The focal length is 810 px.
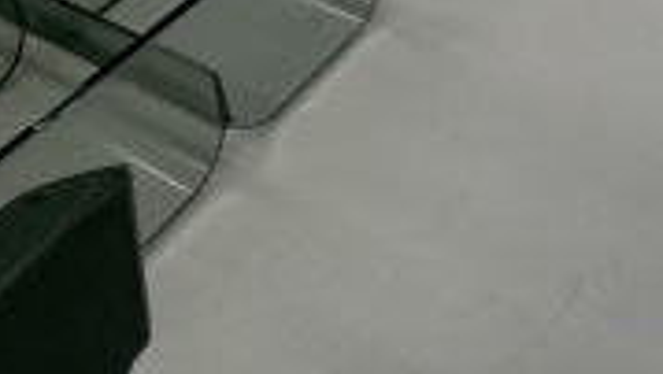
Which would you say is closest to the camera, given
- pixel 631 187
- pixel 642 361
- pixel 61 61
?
pixel 642 361

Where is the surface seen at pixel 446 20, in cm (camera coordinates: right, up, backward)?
(2.9, 4.2, -20.0)

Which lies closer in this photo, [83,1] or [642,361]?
[642,361]

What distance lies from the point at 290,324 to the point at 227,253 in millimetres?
21

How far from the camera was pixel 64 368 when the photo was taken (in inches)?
3.05

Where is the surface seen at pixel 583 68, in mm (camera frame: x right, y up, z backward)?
(61, 28, -186)

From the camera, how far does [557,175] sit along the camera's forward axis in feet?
0.55

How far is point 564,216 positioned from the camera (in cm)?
16.0

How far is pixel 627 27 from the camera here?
19.3cm

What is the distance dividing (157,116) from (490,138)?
71mm

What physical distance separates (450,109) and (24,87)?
0.321ft

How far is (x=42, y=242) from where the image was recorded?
7.3 cm

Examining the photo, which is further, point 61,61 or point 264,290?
point 61,61

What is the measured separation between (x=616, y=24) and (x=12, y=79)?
5.73 inches

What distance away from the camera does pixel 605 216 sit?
0.522ft

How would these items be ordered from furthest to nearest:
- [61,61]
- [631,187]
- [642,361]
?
[61,61]
[631,187]
[642,361]

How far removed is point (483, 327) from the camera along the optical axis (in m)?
0.15

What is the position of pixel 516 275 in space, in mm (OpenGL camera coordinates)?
(36, -17, -153)

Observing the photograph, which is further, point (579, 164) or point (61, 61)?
point (61, 61)

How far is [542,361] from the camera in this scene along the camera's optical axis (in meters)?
0.14

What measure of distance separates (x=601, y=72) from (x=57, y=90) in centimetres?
12.7

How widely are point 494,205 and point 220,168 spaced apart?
59 mm

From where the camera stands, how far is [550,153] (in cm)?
17.1
